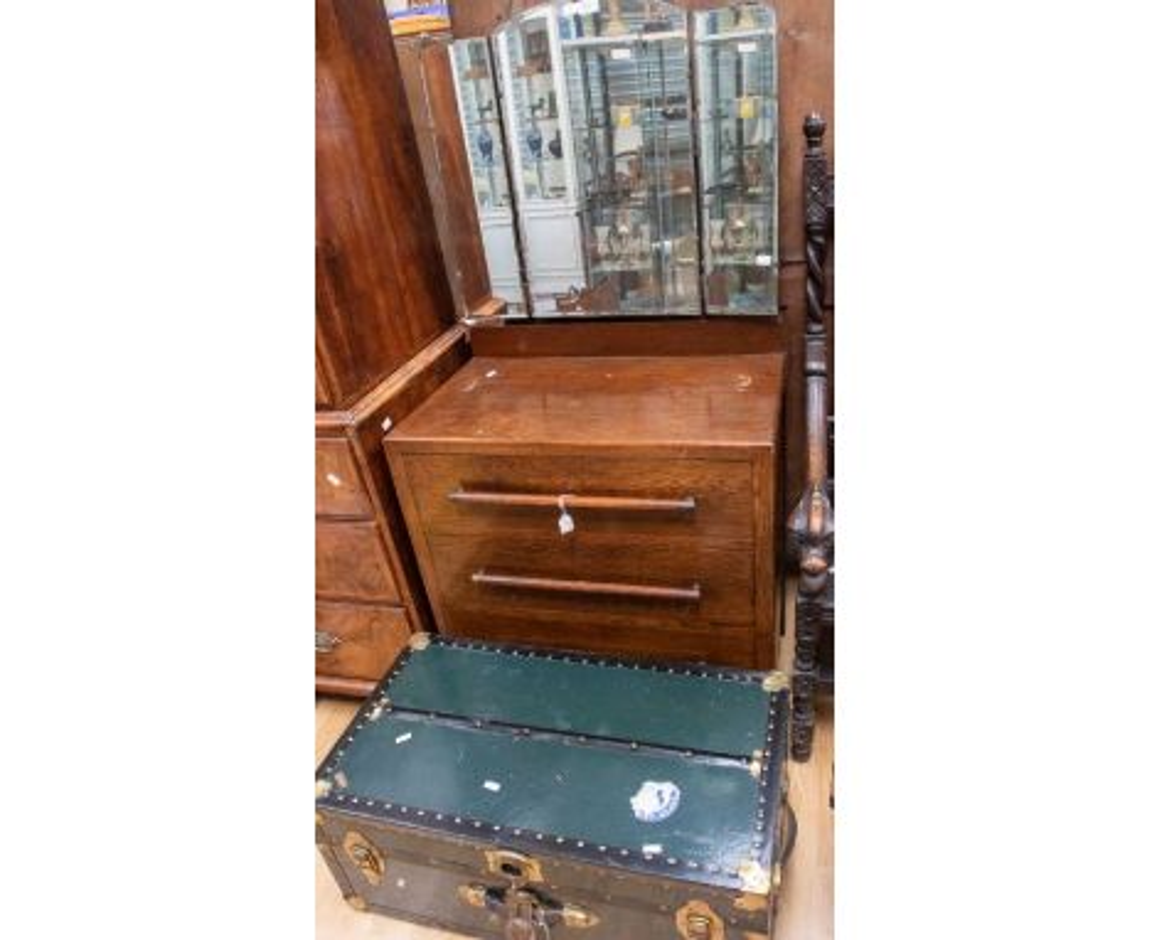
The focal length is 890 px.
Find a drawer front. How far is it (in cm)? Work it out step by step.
Position in the image: (584, 495)
Opposite edges: (412, 490), (752, 500)
Size in pixels = sqrt((752 - 412)^2 + (500 - 490)^2) = 340 px
Real size: about 75.6 cm
Distance from the camera = focal length * real size / size in pixels = 890 * 75.6 / 340 = 197.9 cm
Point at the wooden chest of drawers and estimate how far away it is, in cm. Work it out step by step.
Position in the image: (599, 503)
Opposite edges: (397, 483), (776, 527)
Size in pixels = sqrt((776 - 397)^2 + (527 - 483)^2) = 382 px
Real size: about 88.1 cm
Distance from the camera = focal length * real size / size in pixels = 890 * 88.1 / 382 = 205.3 cm
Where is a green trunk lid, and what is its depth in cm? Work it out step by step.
Position in the image: (567, 756)
Opposite edges: (345, 736), (774, 776)
Size in pixels = sqrt((774 - 345)^2 + (776 - 736)^2) = 431 px
Real size: about 87.1 cm
Distance from the camera = focal length * real size / size in pixels = 890 * 87.1 / 431 = 179.9 cm
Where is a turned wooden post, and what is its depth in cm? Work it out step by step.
Position in the image: (813, 498)
Opposite edges: (803, 759), (818, 119)
Size in pixels = sqrt((818 - 803)^2 + (759 - 119)^2) = 640 px
Real size: about 138.3 cm
Distance from the camera = focal length * real size / size in pixels = 890 * 138.3 / 640 = 192.3 cm
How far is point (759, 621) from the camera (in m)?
2.033
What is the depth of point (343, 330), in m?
2.007
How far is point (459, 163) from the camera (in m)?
2.320
